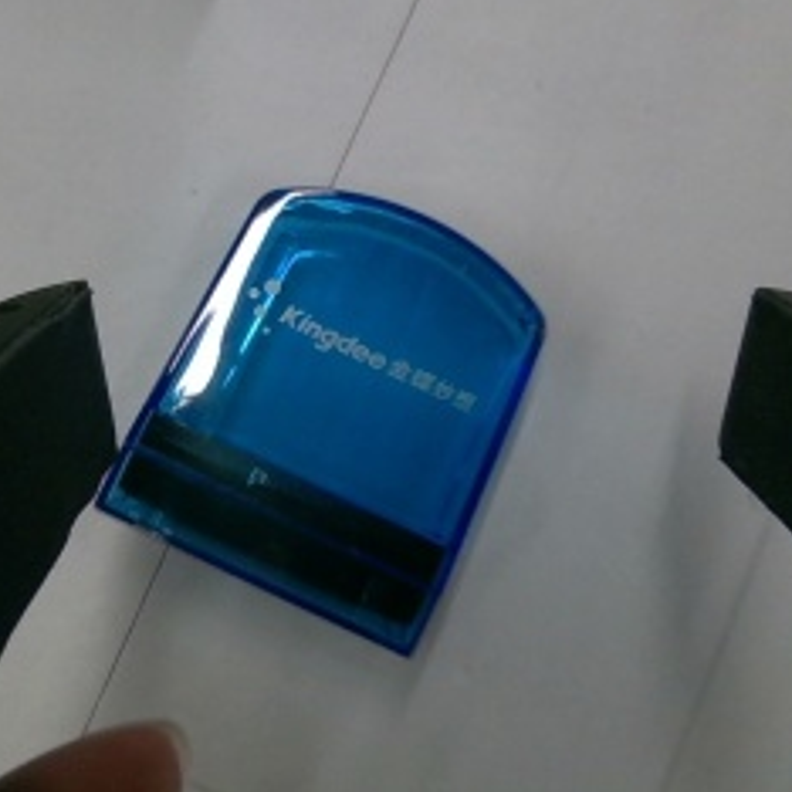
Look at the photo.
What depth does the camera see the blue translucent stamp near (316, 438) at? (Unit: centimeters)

Approx. 10.7 cm.

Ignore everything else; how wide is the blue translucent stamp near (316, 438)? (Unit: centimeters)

Approx. 4.9 cm.

